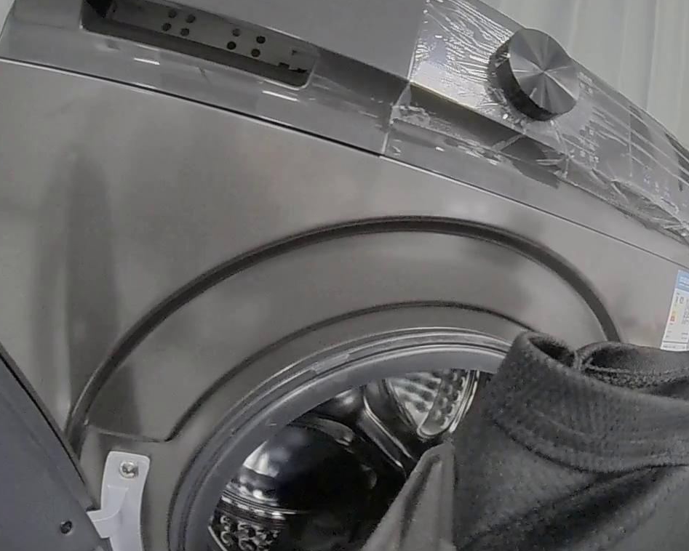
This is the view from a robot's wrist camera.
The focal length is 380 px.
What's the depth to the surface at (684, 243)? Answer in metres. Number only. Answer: 0.258
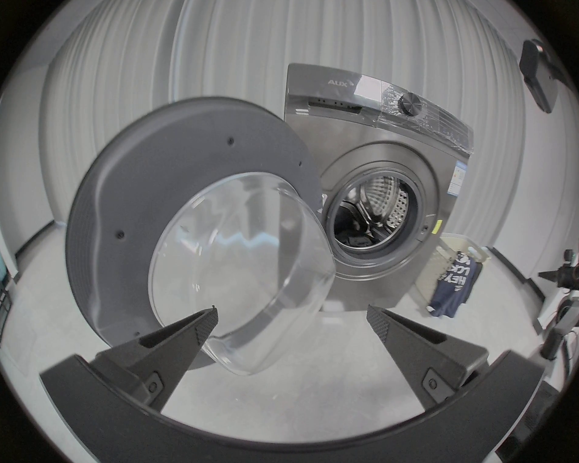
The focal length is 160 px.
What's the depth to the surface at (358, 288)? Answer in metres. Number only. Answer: 0.566
